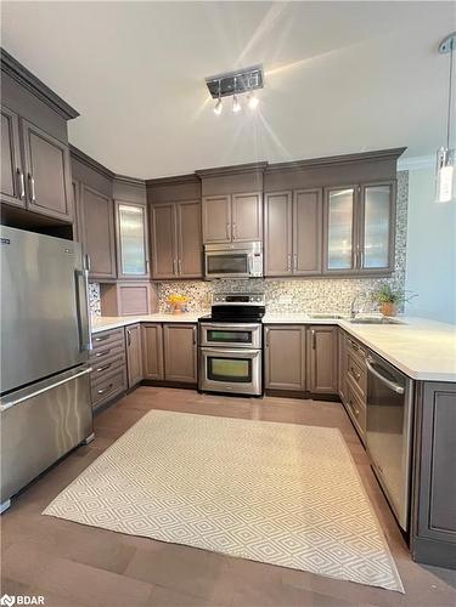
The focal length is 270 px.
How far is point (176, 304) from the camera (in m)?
3.946
